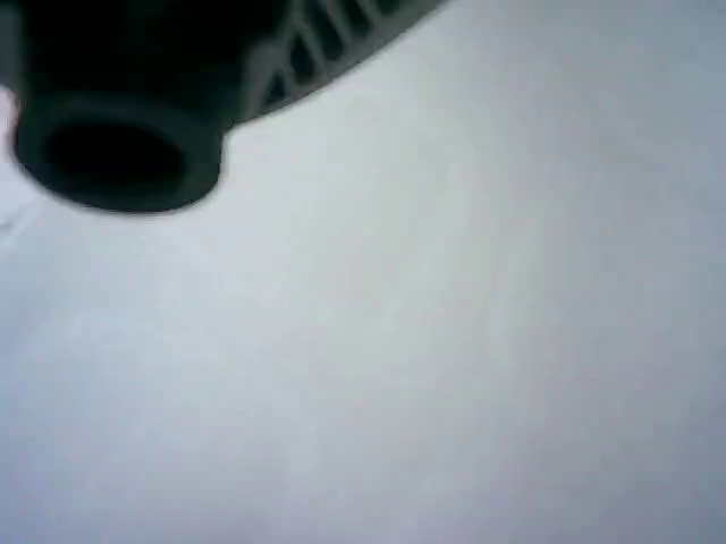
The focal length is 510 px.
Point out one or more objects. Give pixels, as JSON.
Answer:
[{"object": "black sleeve", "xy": [115, 153]}]

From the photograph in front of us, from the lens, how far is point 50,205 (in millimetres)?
218
